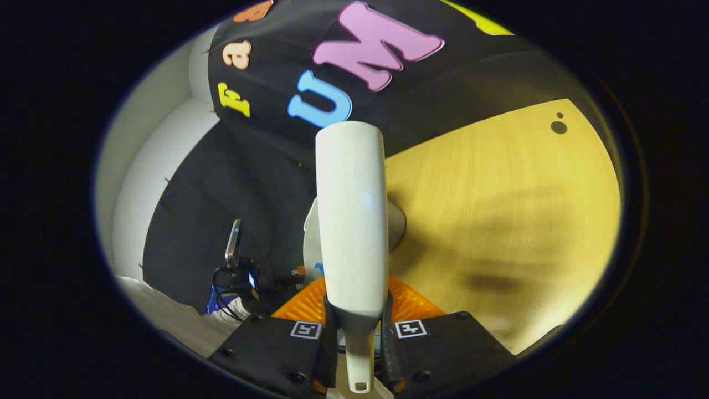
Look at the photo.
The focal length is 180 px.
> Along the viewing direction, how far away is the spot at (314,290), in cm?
Around 10.7 centimeters
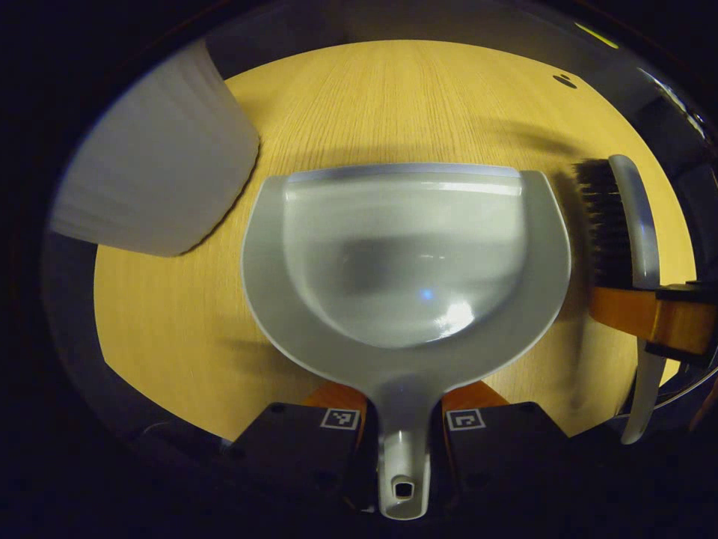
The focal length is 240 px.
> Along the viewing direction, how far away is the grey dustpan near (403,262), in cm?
Around 15.0 centimeters
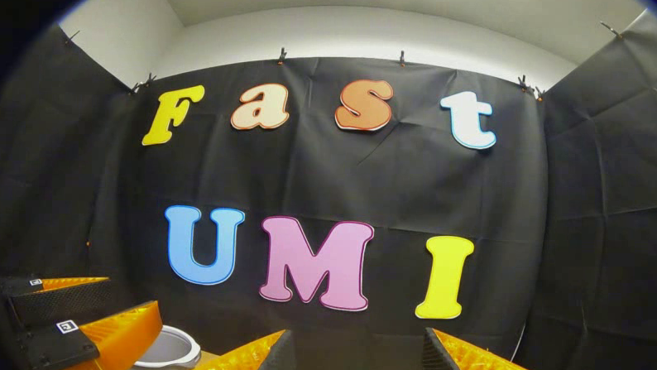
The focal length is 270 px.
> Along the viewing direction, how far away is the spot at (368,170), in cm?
Around 103.8 centimeters
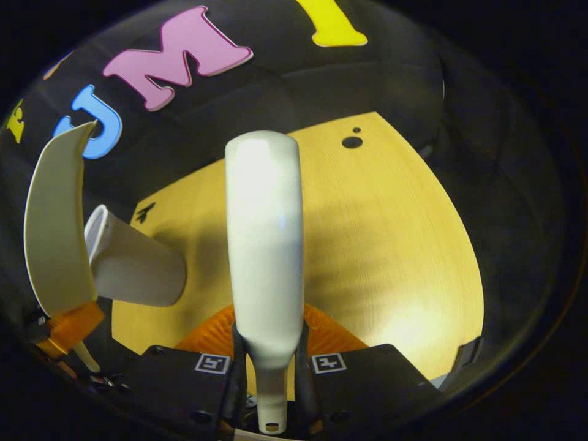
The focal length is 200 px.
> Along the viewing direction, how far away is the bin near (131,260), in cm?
Around 25.8 centimeters
